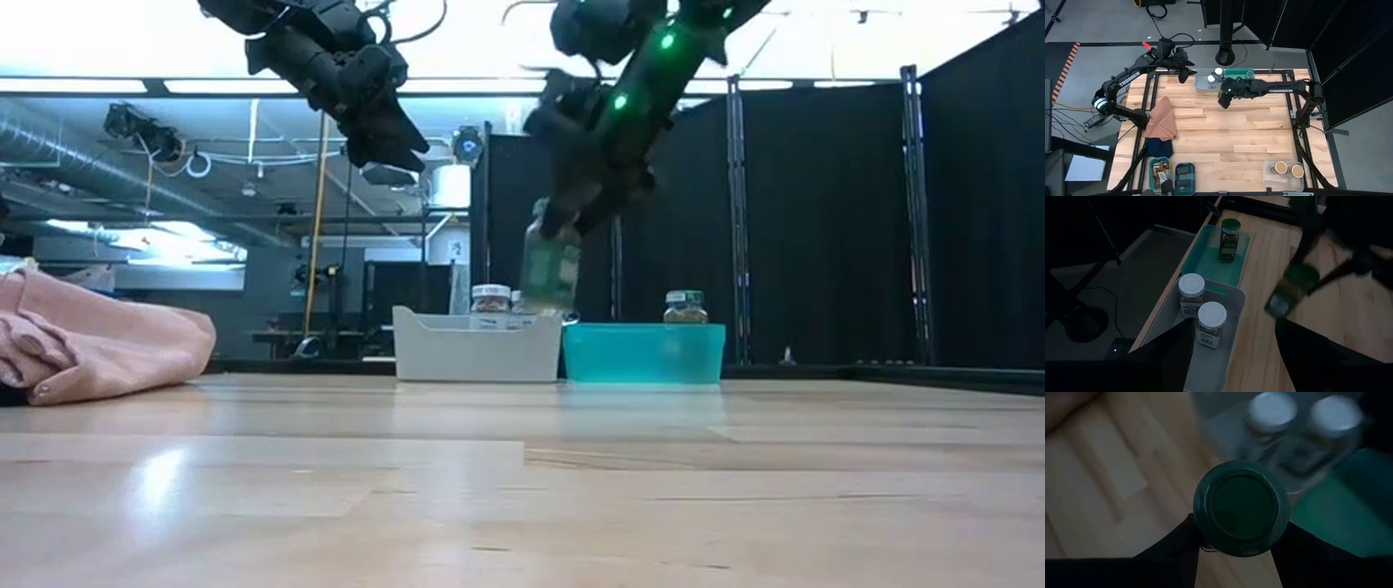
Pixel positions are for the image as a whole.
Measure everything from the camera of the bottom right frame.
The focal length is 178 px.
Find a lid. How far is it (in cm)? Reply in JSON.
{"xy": [1242, 507], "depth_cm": 7.8}
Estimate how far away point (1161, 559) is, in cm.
5.7
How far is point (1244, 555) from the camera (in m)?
0.08
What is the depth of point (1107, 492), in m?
0.26
